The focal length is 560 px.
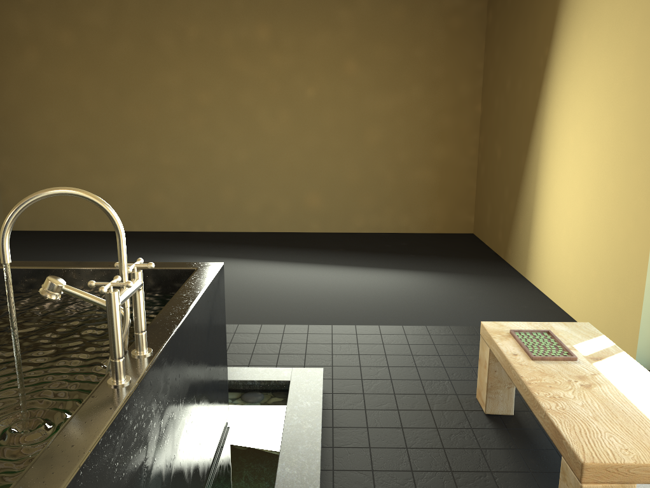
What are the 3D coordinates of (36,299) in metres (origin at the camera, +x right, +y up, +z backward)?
(-1.16, -0.22, -2.27)

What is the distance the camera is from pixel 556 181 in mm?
4169

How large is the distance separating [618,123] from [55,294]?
3.13m

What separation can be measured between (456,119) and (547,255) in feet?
8.09

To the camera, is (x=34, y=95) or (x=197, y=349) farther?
(x=34, y=95)

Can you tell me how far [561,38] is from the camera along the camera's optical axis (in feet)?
13.4

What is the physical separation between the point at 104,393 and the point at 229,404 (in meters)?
1.48

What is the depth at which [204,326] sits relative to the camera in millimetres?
2035

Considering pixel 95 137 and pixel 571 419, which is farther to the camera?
pixel 95 137

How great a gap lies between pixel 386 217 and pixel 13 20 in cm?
464

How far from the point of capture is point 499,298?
4.28 metres

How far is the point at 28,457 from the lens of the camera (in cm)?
123

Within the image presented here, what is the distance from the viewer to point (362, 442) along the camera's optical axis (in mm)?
2417

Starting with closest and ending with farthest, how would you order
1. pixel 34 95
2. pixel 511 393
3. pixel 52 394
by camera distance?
1. pixel 52 394
2. pixel 511 393
3. pixel 34 95

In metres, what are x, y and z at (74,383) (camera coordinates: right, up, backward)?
(-0.70, -0.39, -1.57)

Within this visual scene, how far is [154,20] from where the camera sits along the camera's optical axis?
6078 millimetres

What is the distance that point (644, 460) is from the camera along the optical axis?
163cm

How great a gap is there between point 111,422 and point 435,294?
11.4 ft

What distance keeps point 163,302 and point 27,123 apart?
204 inches

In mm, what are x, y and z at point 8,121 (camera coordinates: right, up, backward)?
(-3566, 1384, -6337)

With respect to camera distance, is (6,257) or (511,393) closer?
(6,257)

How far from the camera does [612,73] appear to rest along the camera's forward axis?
3334 millimetres

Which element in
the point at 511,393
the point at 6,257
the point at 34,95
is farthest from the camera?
the point at 34,95
